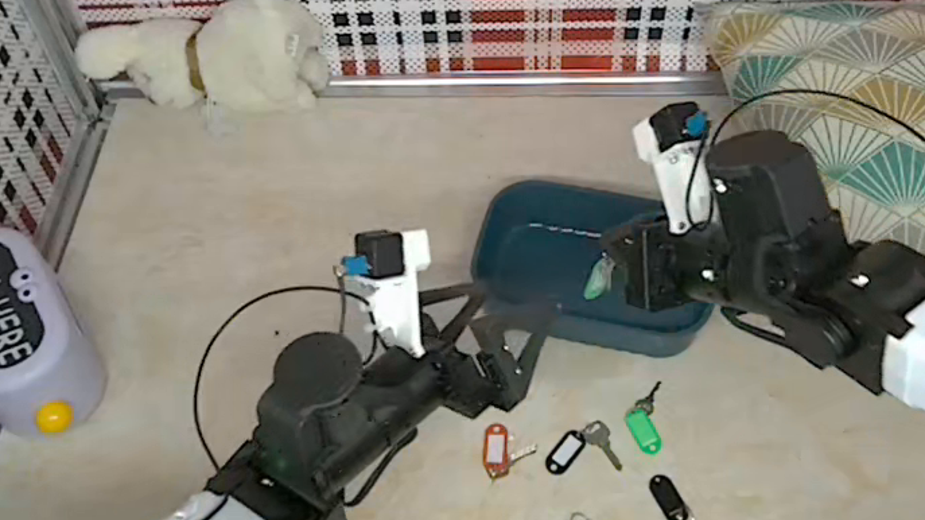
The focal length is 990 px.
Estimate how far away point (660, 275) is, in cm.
71.3
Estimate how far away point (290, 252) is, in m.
1.085
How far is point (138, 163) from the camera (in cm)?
117.1
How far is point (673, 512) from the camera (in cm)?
89.2
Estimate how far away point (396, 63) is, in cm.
128.7
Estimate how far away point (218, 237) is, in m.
1.098
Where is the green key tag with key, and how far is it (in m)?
(638, 416), 0.951 m
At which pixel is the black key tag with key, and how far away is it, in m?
(661, 492), 0.902 m
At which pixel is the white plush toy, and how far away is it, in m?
(257, 49), 1.136 m
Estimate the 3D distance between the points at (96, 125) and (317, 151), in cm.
29.5
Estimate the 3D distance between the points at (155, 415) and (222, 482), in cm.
35.5
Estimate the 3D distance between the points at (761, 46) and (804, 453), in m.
0.439
